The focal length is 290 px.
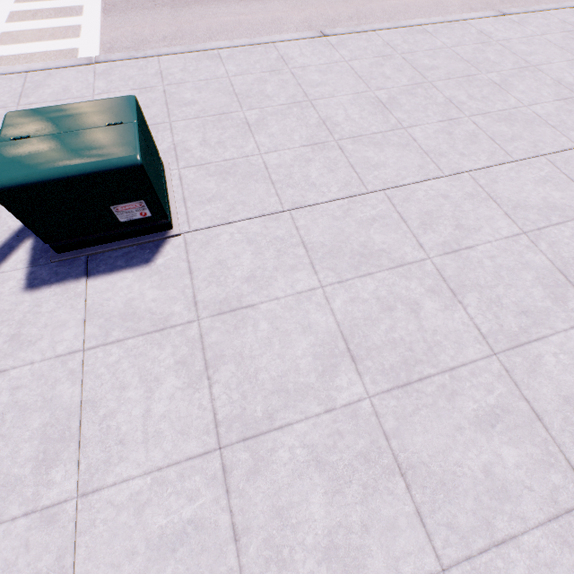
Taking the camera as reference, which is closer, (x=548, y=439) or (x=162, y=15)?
(x=548, y=439)

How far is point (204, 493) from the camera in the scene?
90.9 inches

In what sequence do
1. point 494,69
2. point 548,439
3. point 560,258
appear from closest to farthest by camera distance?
point 548,439, point 560,258, point 494,69

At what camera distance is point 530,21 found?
23.8 feet

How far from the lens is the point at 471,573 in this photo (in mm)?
2092

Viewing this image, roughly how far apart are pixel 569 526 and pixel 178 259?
14.2 ft

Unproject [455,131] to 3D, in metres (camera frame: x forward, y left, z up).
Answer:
(4.84, -2.83, 2.62)

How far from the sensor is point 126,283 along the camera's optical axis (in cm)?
328

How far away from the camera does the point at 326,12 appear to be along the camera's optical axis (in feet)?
26.6

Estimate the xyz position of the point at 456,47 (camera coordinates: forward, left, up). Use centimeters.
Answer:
(647, -381, 541)

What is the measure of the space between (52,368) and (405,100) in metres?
6.64

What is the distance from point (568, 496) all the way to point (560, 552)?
407mm

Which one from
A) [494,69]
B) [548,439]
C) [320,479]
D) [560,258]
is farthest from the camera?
[494,69]

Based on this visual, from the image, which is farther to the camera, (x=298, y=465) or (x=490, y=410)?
(x=490, y=410)

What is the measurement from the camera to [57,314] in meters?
3.06

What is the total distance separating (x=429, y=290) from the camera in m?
3.29

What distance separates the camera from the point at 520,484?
2.37 m

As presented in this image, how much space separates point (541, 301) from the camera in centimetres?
323

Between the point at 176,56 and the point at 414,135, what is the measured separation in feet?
17.1

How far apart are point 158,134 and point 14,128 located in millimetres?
2030

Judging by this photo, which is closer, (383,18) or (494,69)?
(494,69)

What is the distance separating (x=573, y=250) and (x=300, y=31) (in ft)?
26.0

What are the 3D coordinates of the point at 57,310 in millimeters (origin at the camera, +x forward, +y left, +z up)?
(3078, 2458, -255)
